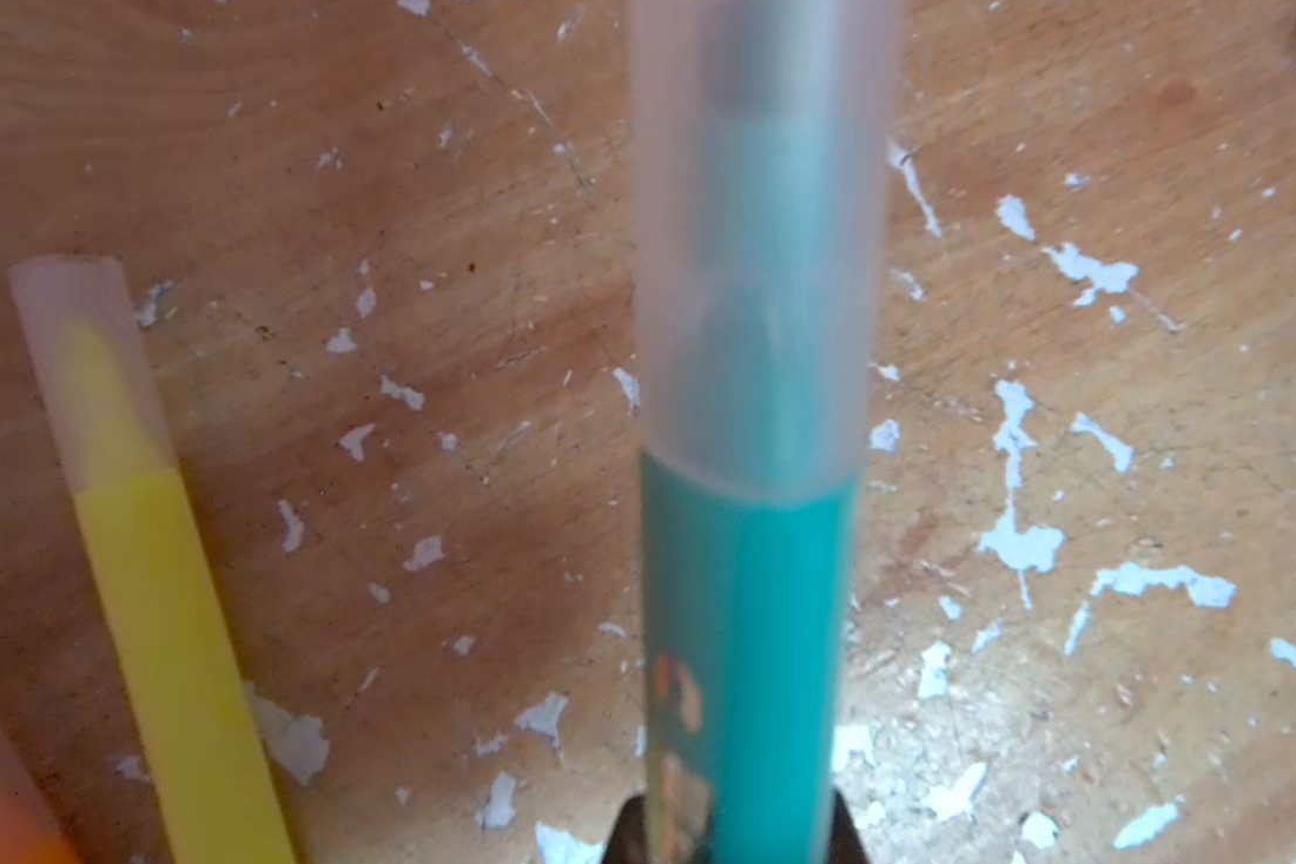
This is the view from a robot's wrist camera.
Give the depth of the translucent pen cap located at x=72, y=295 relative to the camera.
129 millimeters

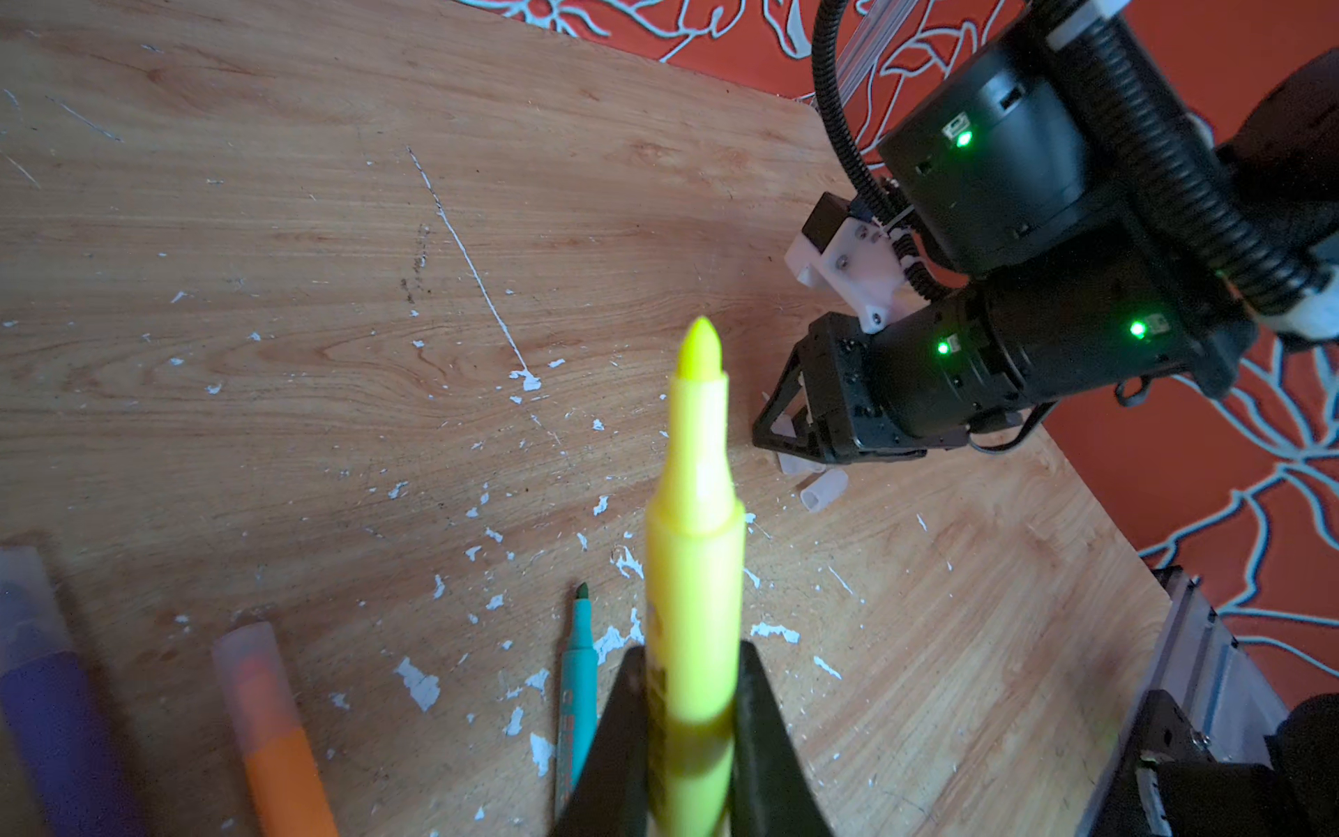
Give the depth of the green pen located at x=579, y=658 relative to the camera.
196 millimeters

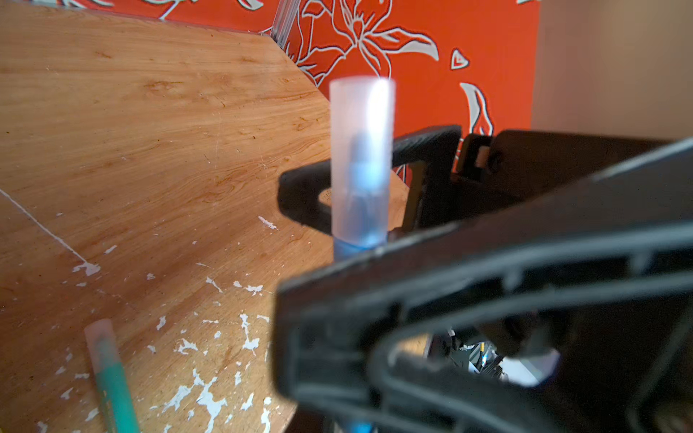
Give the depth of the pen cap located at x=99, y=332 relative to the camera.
194 millimeters

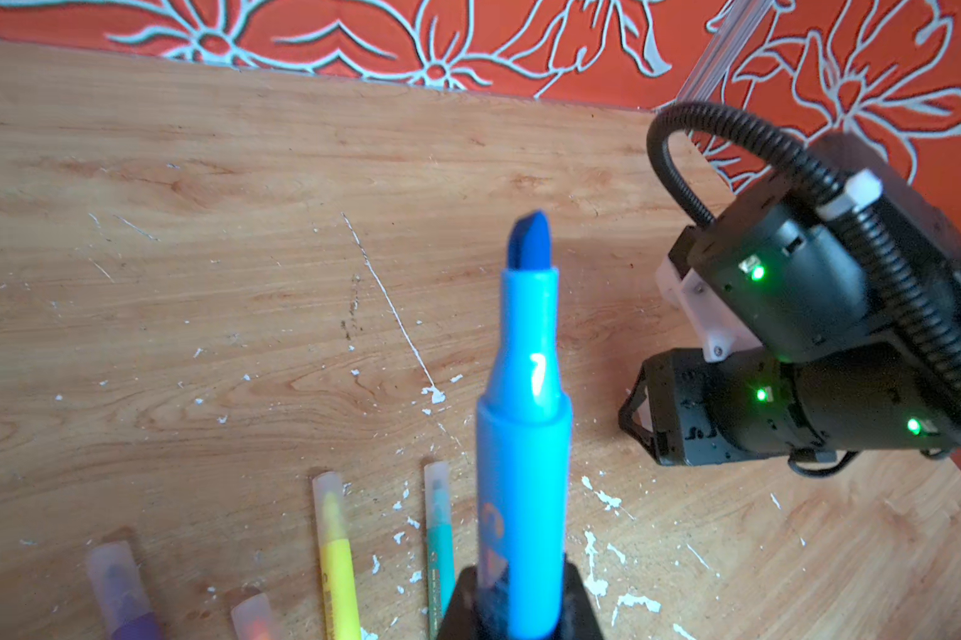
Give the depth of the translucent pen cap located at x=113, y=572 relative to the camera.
191 millimeters

